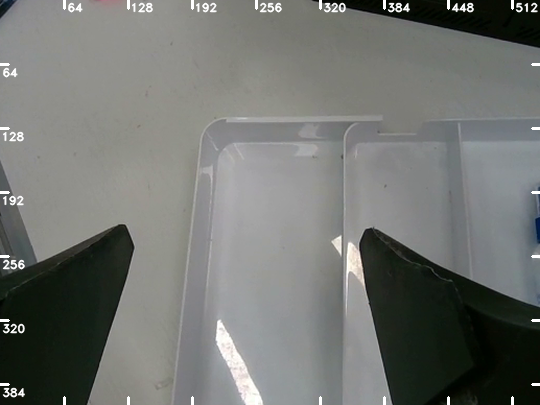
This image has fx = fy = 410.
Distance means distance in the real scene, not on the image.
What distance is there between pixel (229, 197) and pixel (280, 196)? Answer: 4.2cm
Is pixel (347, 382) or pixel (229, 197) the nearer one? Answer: pixel (347, 382)
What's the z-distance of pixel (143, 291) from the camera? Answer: 32.6cm
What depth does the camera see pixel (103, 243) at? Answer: 12.7cm
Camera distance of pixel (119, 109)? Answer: 37.8cm
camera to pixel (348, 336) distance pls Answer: 29.0cm
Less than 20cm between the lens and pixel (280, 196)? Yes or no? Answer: no
